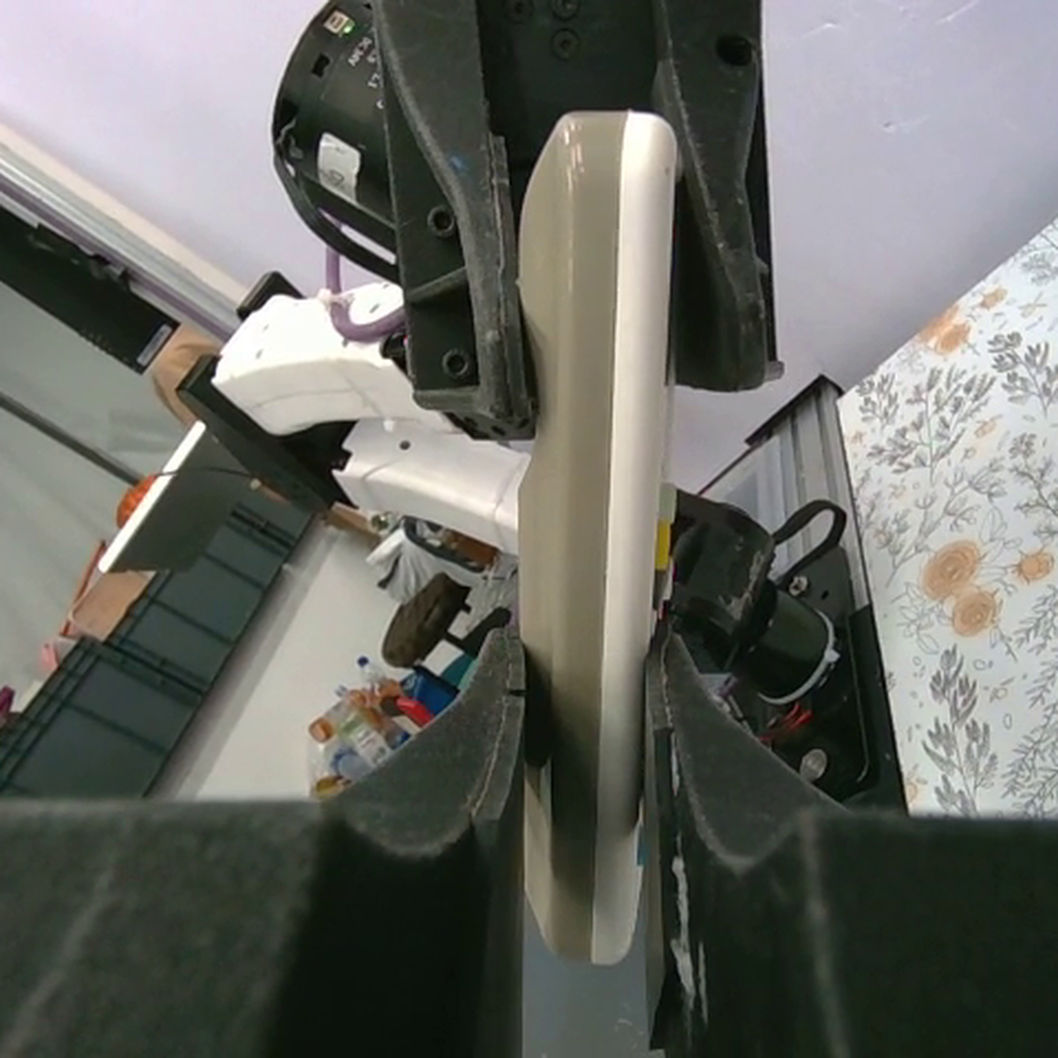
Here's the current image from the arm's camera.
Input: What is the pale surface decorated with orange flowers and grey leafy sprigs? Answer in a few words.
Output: A floral-patterned covering
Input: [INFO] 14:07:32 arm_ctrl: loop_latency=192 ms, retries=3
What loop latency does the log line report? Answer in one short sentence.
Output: The reported loop latency is 192 ms.
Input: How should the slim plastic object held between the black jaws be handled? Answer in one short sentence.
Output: Grip it gently but firmly by its sides so it neither slips nor cracks.
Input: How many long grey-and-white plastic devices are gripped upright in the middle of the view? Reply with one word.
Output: One
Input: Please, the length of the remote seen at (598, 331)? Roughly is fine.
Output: 12 cm
